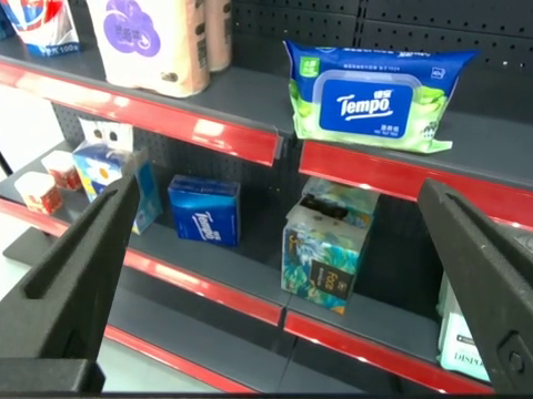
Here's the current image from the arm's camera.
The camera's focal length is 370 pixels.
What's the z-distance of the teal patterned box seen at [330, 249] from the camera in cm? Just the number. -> 60
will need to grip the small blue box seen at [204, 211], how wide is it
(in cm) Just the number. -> 14
